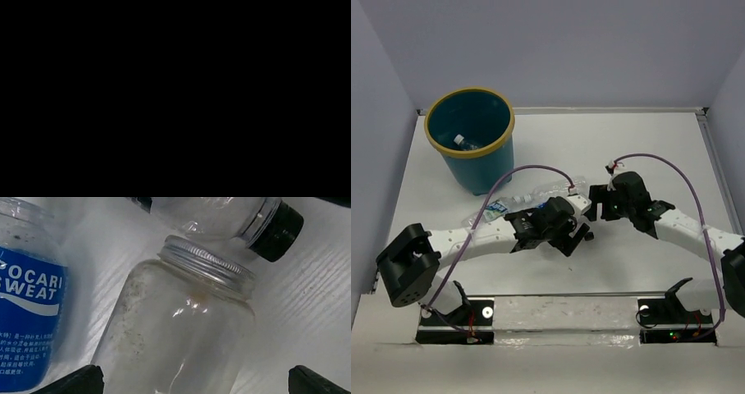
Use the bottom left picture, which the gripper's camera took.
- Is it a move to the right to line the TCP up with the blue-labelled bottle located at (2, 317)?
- no
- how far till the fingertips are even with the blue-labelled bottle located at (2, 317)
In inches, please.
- 0.8 inches
